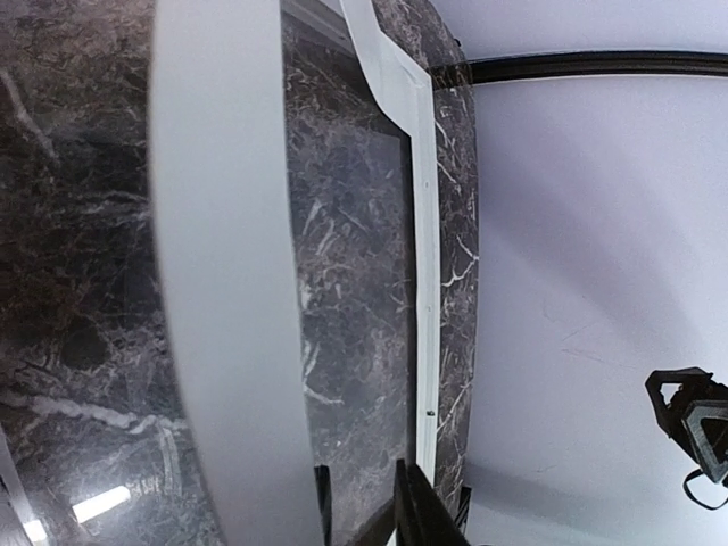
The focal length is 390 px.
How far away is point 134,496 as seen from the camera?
0.359ft

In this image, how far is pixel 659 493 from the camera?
1.427 feet

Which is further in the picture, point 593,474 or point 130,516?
point 593,474

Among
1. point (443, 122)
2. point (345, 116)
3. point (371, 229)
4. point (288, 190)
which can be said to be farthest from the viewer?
point (443, 122)

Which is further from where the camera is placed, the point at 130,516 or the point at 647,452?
the point at 647,452

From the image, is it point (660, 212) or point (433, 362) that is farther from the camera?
point (660, 212)

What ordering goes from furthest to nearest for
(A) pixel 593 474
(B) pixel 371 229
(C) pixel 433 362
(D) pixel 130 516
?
(A) pixel 593 474
(C) pixel 433 362
(B) pixel 371 229
(D) pixel 130 516

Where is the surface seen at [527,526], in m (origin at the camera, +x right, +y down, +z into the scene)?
(0.309, 0.450, 0.551)

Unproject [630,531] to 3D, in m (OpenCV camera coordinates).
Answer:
(0.476, 0.443, 0.451)

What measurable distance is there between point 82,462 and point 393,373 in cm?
22.8

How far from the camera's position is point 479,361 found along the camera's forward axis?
608 millimetres

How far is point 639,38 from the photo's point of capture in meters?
0.397

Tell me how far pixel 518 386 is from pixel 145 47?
63.2cm

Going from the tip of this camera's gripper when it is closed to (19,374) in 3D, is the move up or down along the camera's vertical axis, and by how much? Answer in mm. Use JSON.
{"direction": "up", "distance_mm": 26}

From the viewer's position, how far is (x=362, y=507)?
256 mm

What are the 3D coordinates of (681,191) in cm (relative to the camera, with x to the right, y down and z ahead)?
(49.5, -12.5, 43.6)

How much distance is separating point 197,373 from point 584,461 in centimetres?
63.2

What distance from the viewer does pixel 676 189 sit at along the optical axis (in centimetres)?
44.1

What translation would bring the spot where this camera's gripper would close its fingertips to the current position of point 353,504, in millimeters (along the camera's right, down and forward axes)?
(-3, 109, 152)

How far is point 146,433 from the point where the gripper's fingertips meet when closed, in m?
0.080

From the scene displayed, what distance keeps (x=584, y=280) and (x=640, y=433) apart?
270 mm

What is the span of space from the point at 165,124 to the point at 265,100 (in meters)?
0.056

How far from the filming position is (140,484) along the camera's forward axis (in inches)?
4.42

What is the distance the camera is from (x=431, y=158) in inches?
12.45

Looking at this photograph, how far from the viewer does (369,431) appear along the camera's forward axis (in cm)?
26.1

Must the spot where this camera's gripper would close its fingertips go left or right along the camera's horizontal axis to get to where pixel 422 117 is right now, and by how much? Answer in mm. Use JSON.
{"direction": "right", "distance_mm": 55}

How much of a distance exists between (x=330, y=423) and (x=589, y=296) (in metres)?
0.481
